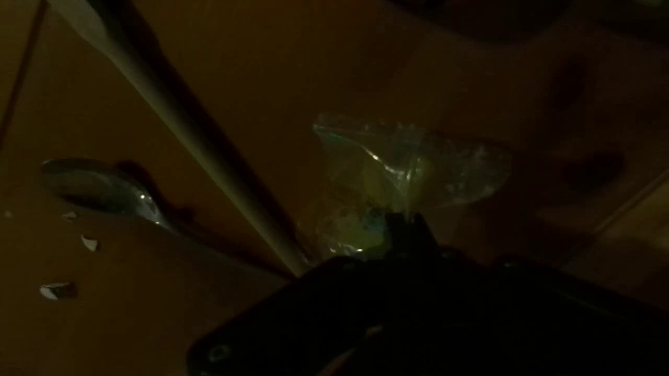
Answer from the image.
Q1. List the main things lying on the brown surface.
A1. Spoon, long stick-like handle, clear plastic packet, small broken pieces

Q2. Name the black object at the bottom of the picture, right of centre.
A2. A gripper

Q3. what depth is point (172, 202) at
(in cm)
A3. Point (172, 202) sits about 22.8 cm away.

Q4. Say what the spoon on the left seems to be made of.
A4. Shiny metal

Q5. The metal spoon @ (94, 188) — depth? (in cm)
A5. 20.7 cm or so.

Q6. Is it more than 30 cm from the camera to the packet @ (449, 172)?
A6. no

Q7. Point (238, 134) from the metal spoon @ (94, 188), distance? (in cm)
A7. They're about 8.2 cm apart.

